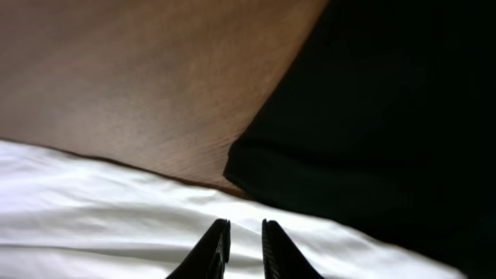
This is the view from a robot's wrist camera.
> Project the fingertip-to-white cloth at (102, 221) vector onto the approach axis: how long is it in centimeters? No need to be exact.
about 10 centimetres
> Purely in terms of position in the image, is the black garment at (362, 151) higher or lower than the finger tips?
higher
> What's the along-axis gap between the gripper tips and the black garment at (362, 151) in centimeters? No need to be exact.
about 8 centimetres
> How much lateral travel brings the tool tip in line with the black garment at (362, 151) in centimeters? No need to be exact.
8 centimetres right
